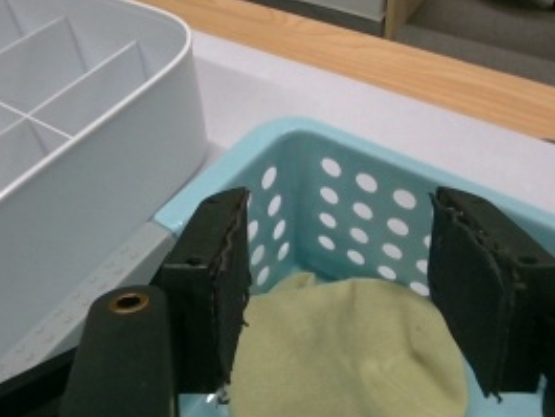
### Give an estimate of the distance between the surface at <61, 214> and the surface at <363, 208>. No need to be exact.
12 centimetres

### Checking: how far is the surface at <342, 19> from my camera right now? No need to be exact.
145 centimetres

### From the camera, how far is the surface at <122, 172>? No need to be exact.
21 centimetres

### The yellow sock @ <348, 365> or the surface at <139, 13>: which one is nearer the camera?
The yellow sock @ <348, 365>

